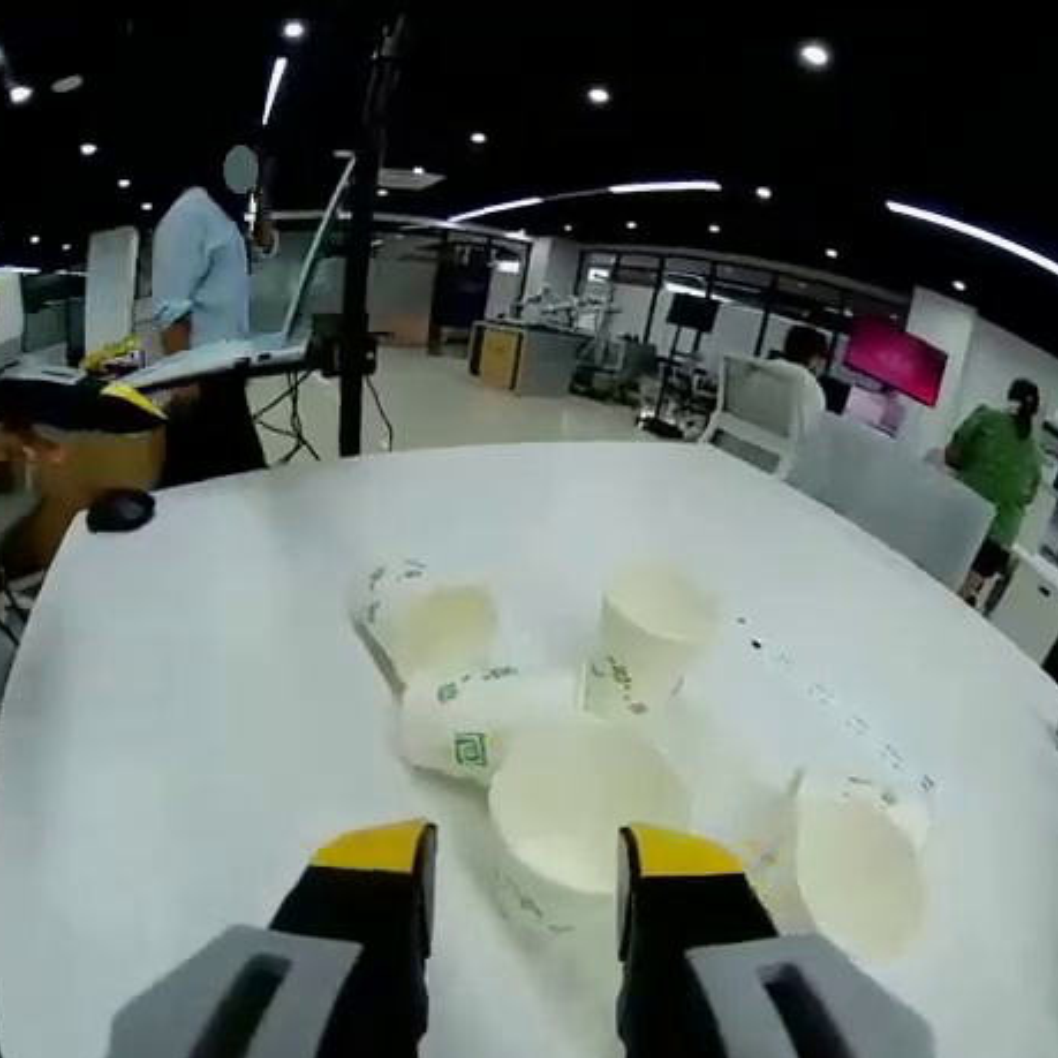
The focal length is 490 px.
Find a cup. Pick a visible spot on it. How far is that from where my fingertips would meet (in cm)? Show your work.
Where the fingertips would meet: pixel (563, 793), depth ~ 12.8 cm
Cup: pixel (655, 623), depth ~ 25.6 cm
Ahead = object depth - fingertip depth = 25.6 - 12.8 = 12.8 cm
Right of the fingertips ~ 6.0 cm
Down from the fingertips ~ -4.0 cm
Straight-line distance = sqrt(ahead**2 + right**2 + down**2) = sqrt(12.8**2 + 6.0**2 + (-4.0)**2) = 14.7 cm
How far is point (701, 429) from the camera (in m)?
4.62
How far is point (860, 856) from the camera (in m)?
0.14
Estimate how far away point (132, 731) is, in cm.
21.5
